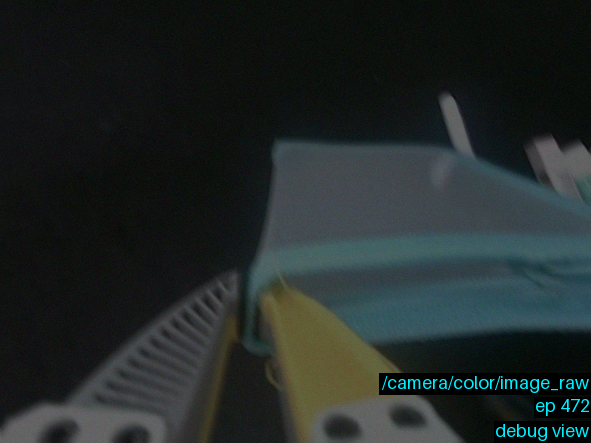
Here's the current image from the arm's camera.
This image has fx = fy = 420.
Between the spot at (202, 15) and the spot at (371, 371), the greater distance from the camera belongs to the spot at (202, 15).
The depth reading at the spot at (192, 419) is 82 millimeters.
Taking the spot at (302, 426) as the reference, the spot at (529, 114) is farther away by 259 millimeters.
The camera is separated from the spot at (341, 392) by 84 millimeters.
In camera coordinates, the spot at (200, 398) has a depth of 89 millimeters.
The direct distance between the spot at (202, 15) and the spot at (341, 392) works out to 392 millimeters.
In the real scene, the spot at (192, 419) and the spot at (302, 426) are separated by 22 millimeters, point to point.
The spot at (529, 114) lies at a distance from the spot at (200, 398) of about 345 millimeters.
